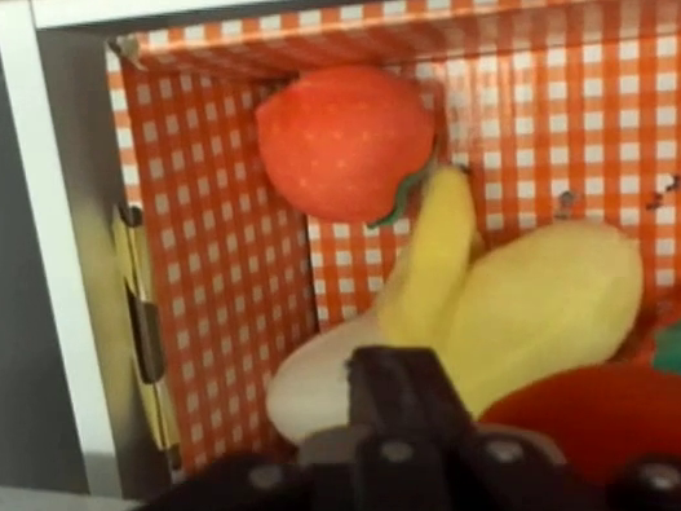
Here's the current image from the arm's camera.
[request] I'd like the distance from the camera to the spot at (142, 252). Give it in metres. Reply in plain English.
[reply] About 0.271 m.
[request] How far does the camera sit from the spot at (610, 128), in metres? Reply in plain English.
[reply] About 0.325 m.
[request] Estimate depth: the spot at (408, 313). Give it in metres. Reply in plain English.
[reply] Somewhere near 0.307 m.
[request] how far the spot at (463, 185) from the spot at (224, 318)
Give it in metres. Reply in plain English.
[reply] Approximately 0.089 m.
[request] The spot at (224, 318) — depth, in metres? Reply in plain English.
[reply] That's 0.305 m.
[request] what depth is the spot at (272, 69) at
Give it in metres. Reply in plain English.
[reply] It's about 0.291 m away.
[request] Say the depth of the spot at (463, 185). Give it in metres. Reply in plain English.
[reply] The camera is 0.319 m from the spot at (463, 185).
